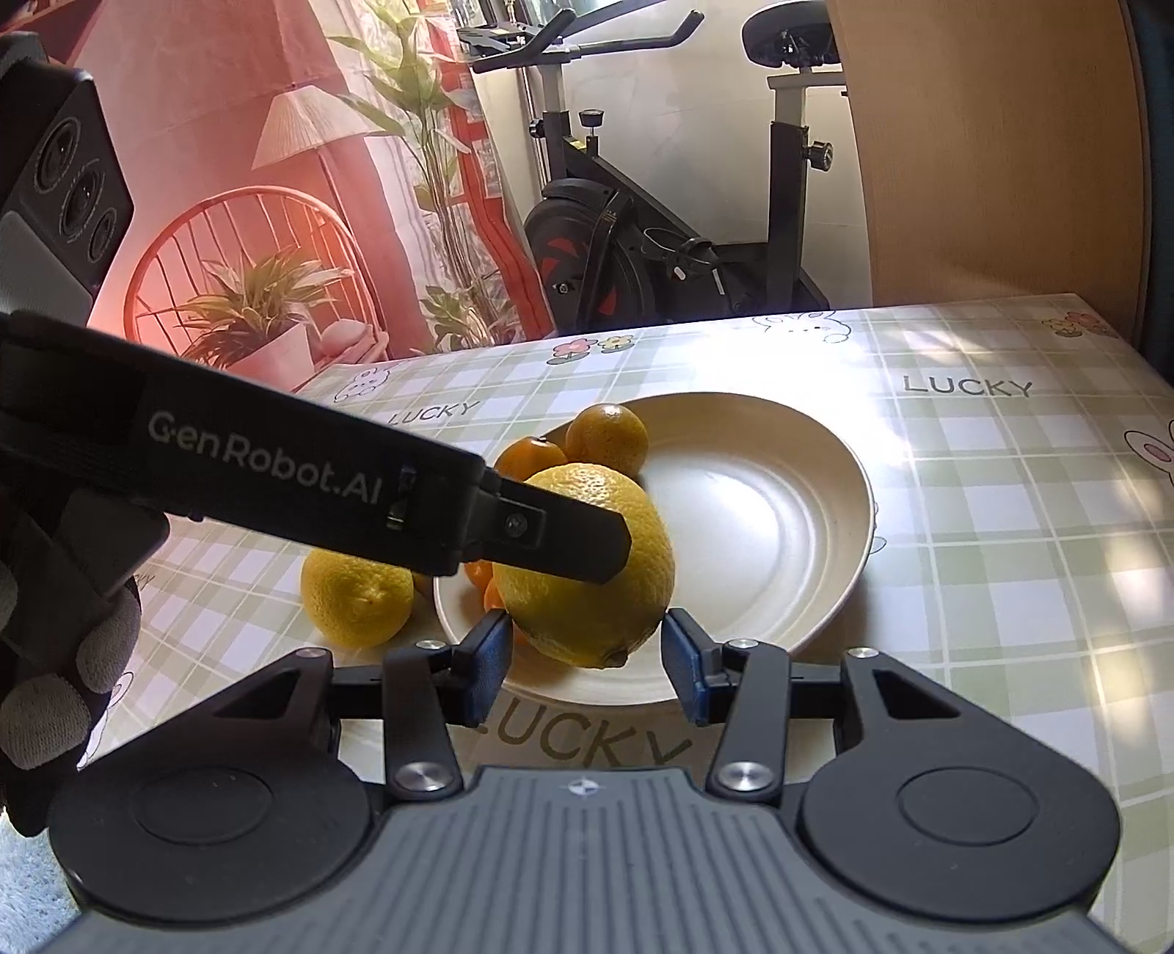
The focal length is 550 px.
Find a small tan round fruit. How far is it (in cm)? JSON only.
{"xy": [609, 435], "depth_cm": 26.3}
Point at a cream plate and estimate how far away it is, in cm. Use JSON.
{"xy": [764, 501], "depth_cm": 24.2}
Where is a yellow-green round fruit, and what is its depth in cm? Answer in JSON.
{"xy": [360, 601], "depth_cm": 21.4}
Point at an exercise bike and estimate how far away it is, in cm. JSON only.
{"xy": [617, 260], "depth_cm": 114.1}
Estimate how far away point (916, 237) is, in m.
0.429
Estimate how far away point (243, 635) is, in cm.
27.6
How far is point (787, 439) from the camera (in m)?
0.250
